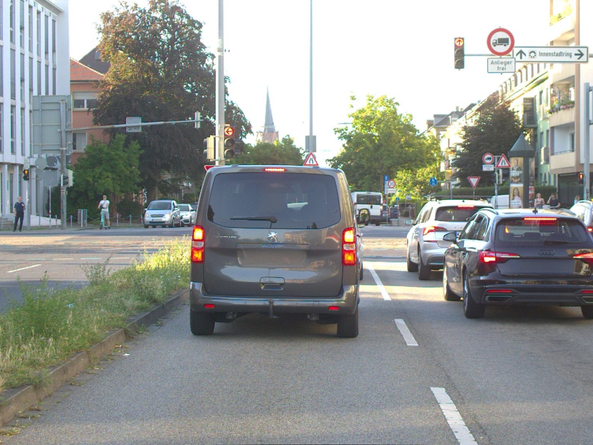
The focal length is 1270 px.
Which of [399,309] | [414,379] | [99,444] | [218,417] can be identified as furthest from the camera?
[399,309]

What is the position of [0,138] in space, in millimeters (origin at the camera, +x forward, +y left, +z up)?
(79949, 18549, 5203)

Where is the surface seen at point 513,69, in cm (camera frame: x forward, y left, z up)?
(3254, -557, 389)

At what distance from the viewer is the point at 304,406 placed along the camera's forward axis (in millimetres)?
9491

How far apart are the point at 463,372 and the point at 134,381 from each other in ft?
9.80

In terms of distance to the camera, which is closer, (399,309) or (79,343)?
(79,343)

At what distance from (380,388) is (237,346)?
3.08 metres

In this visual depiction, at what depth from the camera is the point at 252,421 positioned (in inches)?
349

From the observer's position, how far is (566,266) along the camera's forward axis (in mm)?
15489

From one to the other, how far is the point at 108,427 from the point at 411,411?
221 centimetres

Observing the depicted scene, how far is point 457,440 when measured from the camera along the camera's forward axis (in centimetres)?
833

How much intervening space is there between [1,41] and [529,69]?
54.1 metres

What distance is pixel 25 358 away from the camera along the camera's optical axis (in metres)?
10.4

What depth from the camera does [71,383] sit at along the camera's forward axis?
10335mm

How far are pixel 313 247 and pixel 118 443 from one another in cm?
556

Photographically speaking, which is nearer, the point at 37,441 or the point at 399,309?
the point at 37,441

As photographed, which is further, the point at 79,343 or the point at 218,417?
the point at 79,343

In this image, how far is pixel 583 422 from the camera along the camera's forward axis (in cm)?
903

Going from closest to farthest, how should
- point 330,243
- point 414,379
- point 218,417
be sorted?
1. point 218,417
2. point 414,379
3. point 330,243

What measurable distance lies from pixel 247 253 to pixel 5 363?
3.81 metres

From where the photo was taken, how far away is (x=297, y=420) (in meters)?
8.89

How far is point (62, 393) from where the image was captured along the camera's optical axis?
995 cm

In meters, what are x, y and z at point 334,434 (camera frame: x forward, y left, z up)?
(8.48, -0.26, -1.40)
